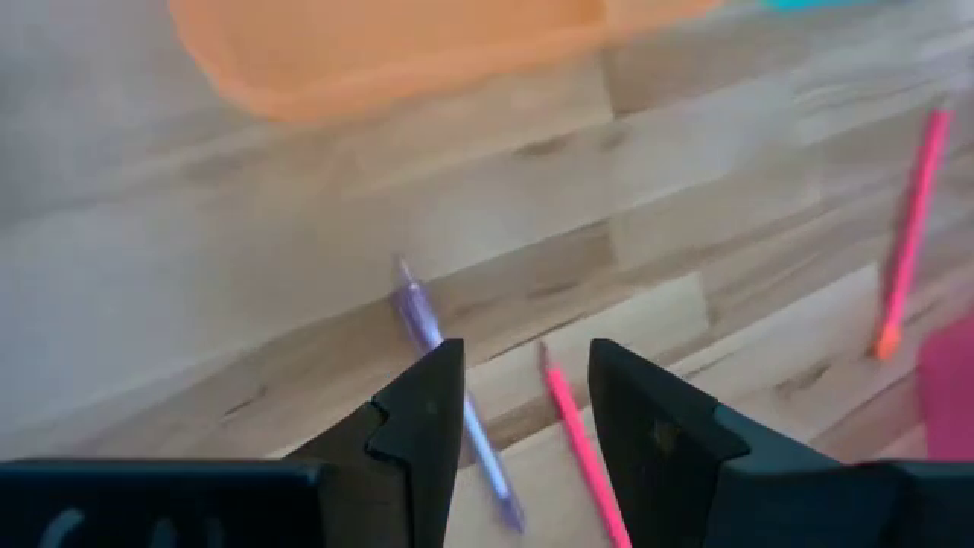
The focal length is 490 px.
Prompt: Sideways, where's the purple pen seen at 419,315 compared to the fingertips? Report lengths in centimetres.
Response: left: 4.2 centimetres

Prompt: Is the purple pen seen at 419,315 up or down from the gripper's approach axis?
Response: down

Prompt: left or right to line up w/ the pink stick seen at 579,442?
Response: right

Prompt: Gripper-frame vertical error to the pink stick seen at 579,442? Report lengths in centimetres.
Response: down: 10.7 centimetres

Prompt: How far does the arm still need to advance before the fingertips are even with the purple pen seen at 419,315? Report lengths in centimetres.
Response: 10.1 centimetres

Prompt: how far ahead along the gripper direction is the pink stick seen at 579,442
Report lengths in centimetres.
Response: 10.9 centimetres

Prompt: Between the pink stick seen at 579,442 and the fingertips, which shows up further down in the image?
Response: the pink stick seen at 579,442

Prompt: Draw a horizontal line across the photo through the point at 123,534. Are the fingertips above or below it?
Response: above

